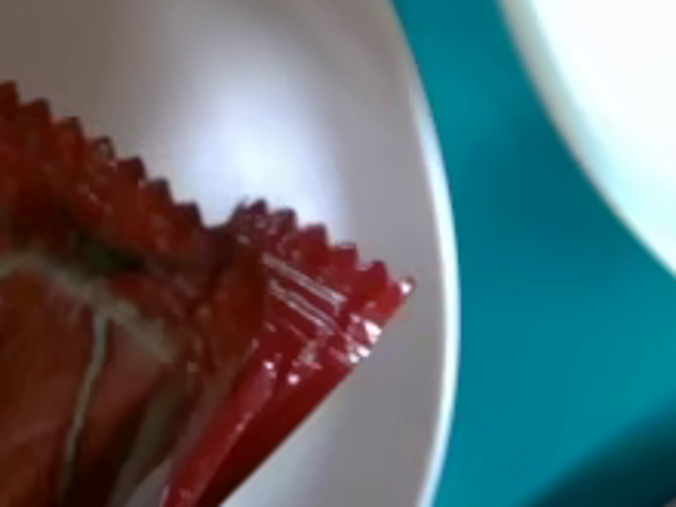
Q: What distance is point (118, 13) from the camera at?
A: About 10.2 cm.
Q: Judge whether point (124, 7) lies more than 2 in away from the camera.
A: Yep.
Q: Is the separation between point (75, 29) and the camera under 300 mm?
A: Yep.
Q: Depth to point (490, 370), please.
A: Point (490, 370) sits about 13.6 cm away.
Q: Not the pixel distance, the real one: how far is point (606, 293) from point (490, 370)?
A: I'd say 1.7 cm.
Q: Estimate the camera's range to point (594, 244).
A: Point (594, 244) sits about 13.0 cm away.
